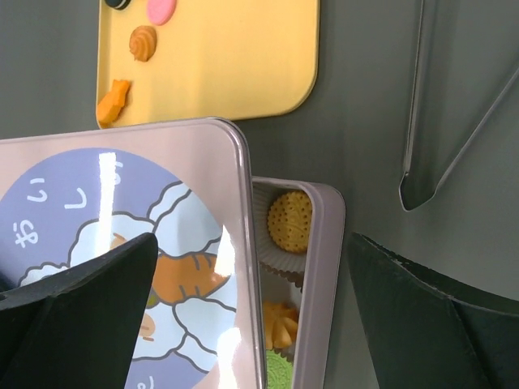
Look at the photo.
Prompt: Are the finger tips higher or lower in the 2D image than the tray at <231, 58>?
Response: lower

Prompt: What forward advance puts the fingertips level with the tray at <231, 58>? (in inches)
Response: about 8.6 in

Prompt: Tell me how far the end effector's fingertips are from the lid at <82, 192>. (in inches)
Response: about 3.9 in

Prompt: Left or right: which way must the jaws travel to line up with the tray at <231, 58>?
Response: left

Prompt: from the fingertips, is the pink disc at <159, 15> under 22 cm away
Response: nope

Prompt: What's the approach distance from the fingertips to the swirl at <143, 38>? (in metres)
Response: about 0.292 m

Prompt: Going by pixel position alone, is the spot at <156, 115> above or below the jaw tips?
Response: above

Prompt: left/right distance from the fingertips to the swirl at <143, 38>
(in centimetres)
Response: 12.9 cm to the left

